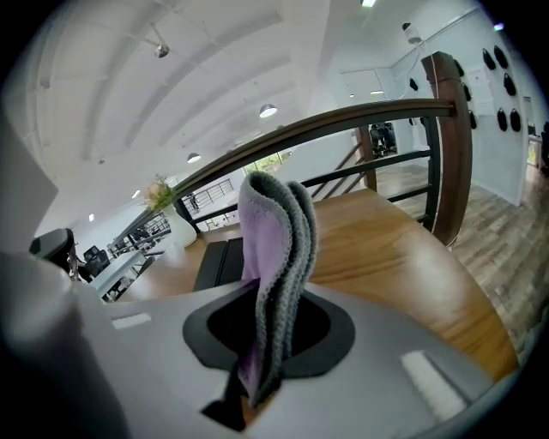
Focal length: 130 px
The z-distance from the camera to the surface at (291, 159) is 2.00 m.
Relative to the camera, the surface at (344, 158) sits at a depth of 1.78 m.
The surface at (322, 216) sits 0.39 m from the camera.
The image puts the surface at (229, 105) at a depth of 3.92 m.
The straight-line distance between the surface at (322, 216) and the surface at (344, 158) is 1.91 m.
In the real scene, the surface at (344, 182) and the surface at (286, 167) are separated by 0.96 m, point to point.
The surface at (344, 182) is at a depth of 1.87 m.
